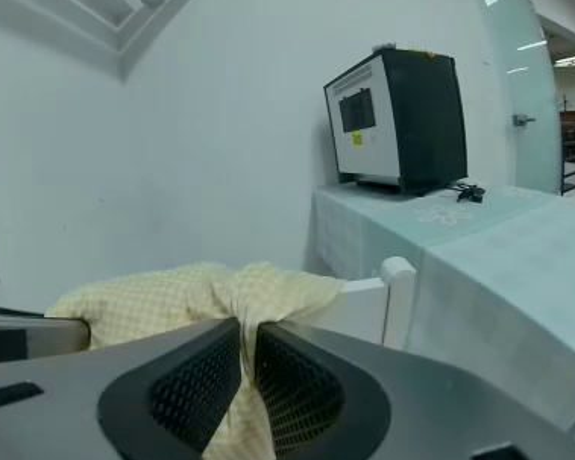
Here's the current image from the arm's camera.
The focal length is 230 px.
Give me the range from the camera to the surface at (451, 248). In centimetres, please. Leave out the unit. 41.2
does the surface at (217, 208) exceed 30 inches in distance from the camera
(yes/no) yes
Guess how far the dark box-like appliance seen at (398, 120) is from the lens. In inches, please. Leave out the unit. 25.4
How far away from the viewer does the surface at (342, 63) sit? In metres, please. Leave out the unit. 1.046
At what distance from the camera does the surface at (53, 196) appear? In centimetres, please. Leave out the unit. 52.9
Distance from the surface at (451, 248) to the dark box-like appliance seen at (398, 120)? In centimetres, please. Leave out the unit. 43.9
